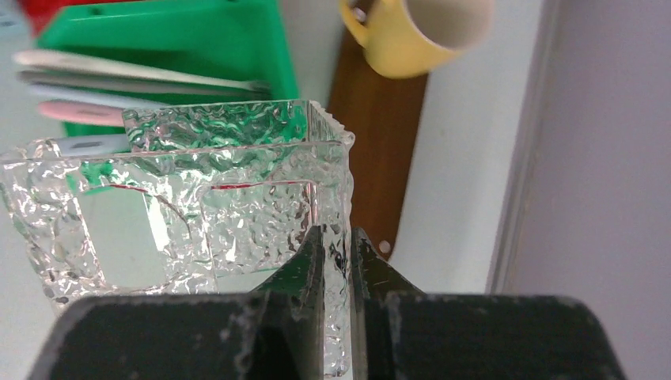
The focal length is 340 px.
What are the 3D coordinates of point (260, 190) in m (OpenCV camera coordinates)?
(-0.031, -0.001, 0.137)

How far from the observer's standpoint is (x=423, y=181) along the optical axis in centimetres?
38.8

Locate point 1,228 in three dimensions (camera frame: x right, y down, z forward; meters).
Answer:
(-0.275, 0.030, 0.275)

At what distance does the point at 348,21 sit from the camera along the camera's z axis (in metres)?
0.29

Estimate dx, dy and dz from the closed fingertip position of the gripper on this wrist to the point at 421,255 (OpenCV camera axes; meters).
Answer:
(0.095, 0.055, 0.238)

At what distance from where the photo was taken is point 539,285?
1.427 ft

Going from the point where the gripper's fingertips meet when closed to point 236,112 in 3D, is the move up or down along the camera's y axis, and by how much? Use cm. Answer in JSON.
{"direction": "up", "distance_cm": 5.8}

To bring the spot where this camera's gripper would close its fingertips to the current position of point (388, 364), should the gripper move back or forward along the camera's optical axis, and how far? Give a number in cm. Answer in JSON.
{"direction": "back", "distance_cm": 11.9}

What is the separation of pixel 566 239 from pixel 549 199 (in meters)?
0.06

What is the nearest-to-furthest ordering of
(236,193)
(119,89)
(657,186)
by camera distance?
1. (236,193)
2. (119,89)
3. (657,186)

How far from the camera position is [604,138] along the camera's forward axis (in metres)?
0.40

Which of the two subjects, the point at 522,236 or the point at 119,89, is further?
the point at 522,236

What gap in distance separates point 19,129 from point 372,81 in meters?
0.31

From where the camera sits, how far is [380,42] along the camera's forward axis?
0.951 ft

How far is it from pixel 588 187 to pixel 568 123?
0.10 metres

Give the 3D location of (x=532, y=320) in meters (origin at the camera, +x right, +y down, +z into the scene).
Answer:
(0.019, 0.012, 0.032)

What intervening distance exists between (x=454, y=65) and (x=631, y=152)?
0.708ft

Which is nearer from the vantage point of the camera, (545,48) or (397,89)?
(397,89)

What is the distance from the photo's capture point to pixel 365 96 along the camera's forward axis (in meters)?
0.34

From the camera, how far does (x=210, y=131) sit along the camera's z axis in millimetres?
177

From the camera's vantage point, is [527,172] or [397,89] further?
[527,172]

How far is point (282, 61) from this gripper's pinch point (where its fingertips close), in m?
0.17

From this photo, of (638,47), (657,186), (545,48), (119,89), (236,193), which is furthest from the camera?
(545,48)

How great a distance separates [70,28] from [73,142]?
7.7cm

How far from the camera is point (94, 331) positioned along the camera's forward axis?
3.2 cm

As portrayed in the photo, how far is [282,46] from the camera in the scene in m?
0.26

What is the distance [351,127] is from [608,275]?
321 millimetres
